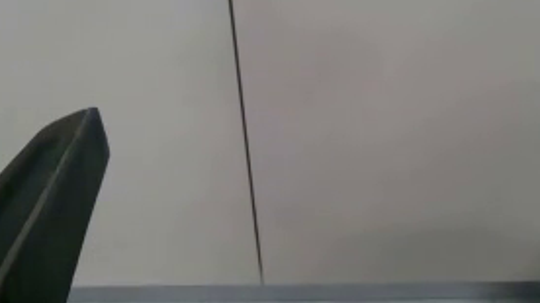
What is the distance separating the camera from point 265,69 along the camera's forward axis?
511 millimetres

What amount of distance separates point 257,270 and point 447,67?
1.033 ft

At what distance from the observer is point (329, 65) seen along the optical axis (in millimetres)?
507

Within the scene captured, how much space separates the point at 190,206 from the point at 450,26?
0.982ft

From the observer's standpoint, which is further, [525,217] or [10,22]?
[525,217]

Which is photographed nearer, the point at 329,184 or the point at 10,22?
the point at 10,22

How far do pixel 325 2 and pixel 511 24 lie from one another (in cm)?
14.4

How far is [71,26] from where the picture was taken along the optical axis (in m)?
0.486

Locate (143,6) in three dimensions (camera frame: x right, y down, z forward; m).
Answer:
(-0.093, -0.107, 0.473)

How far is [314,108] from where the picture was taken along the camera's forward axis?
1.765 ft

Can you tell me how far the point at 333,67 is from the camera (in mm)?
509

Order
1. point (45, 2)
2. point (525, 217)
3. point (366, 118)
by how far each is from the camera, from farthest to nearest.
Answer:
1. point (525, 217)
2. point (366, 118)
3. point (45, 2)

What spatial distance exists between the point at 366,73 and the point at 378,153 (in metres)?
0.091

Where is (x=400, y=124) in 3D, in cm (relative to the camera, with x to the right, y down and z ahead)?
(11.2, -2.5, 54.9)

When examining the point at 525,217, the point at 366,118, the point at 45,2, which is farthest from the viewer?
the point at 525,217

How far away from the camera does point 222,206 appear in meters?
0.626

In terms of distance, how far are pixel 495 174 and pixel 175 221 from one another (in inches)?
12.40

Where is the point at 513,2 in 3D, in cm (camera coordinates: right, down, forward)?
(18.1, -11.1, 46.5)

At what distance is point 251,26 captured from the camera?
48.4 centimetres

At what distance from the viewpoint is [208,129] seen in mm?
557

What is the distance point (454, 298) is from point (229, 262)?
304 mm

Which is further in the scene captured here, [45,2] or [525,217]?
[525,217]

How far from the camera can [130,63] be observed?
508mm
